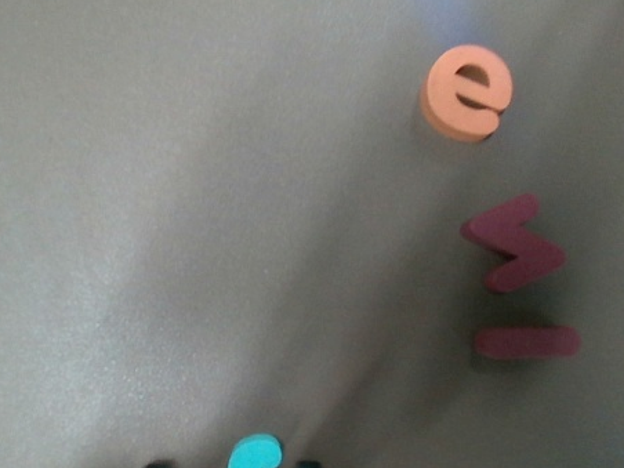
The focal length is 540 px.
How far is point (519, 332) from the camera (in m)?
0.158
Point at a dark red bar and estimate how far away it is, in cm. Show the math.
Position in the image: (528, 341)
Opposite edges: (474, 345), (578, 340)
Span in the image = √((578 − 474)² + (345 − 340)²) = 104 px
Real span ≈ 3.0 cm
Depth = focal length × real span ÷ span in the image = 540 × 3.0 ÷ 104 = 15.6 cm
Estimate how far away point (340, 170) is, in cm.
16.1
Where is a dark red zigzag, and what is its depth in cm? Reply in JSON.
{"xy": [515, 242], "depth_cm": 15.7}
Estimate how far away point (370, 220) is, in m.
0.161
